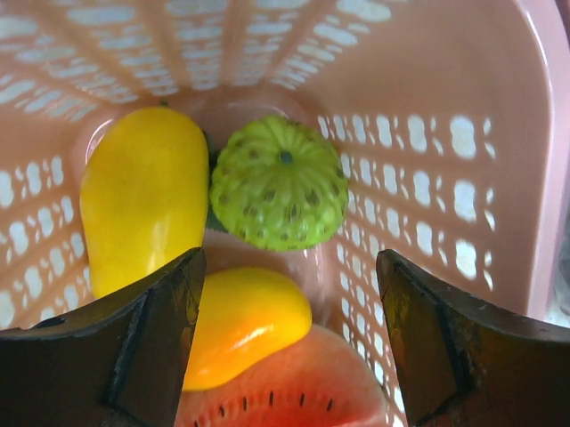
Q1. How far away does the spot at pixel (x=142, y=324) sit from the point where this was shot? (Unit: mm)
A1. 88 mm

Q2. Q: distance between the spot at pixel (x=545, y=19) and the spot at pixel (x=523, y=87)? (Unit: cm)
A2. 1.5 cm

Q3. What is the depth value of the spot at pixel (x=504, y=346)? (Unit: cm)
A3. 6.0 cm

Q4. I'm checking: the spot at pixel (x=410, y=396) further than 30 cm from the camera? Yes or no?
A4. no

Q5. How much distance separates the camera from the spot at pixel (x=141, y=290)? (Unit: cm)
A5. 9.9 cm

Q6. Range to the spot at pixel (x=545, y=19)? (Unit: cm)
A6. 7.5 cm

